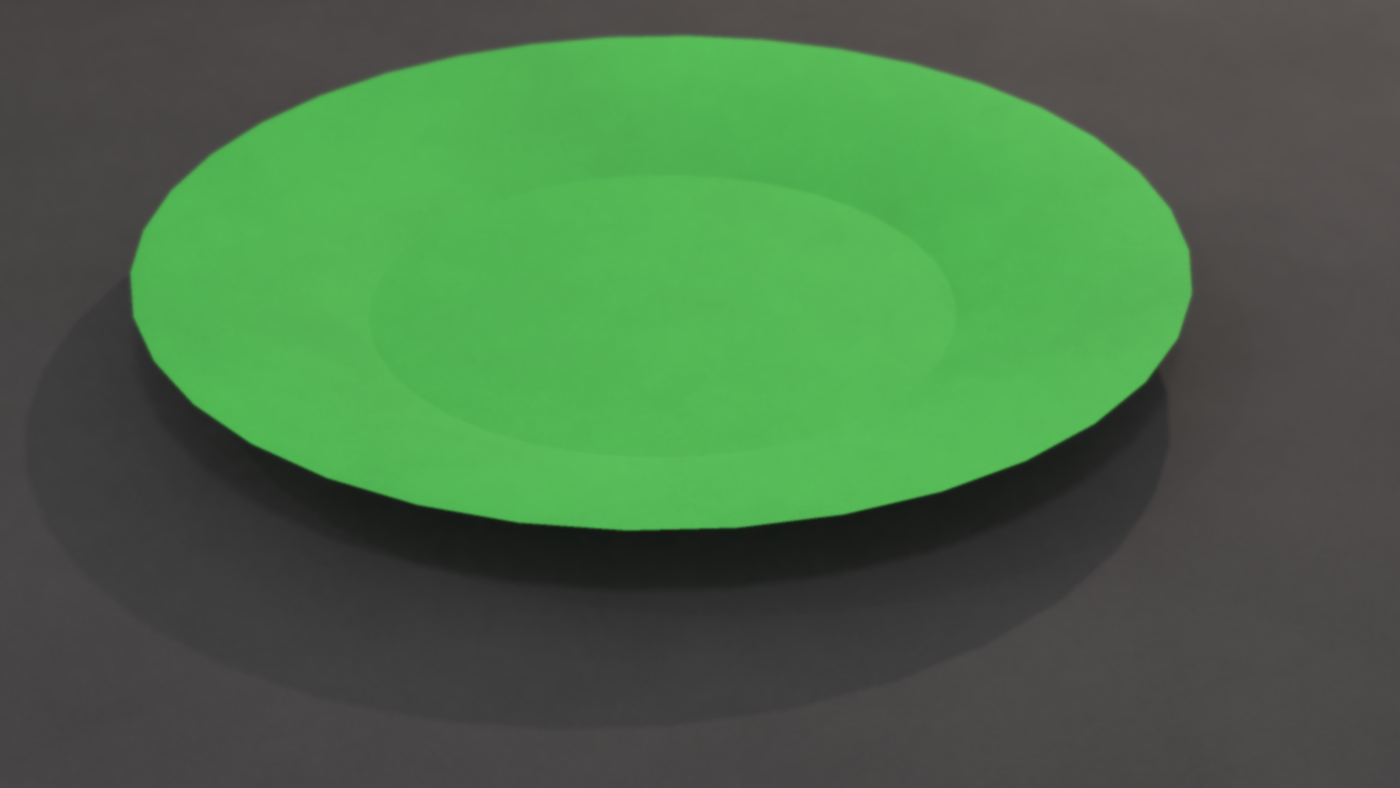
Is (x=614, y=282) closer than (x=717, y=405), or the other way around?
(x=717, y=405)

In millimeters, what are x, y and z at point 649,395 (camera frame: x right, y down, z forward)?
(-8, 0, 434)

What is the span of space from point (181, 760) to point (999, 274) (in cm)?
17.9

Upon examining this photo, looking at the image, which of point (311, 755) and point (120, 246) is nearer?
point (311, 755)

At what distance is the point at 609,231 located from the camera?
0.49 metres

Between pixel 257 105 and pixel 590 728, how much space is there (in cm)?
22.5

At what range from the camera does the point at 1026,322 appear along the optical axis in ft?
1.46

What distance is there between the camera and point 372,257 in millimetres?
474

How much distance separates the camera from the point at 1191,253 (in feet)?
1.60

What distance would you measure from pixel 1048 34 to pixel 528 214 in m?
0.15

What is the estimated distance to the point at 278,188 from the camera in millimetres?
481

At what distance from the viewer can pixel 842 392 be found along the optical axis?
434mm

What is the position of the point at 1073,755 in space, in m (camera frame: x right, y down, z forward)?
(0.052, 0.050, 0.357)

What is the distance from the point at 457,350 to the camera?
17.59 inches

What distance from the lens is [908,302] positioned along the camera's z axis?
0.46m

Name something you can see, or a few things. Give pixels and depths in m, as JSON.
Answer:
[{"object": "plate", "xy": [661, 283], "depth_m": 0.468}]

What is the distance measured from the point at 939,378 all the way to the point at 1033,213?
2.14 inches

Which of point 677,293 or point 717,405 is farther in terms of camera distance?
point 677,293
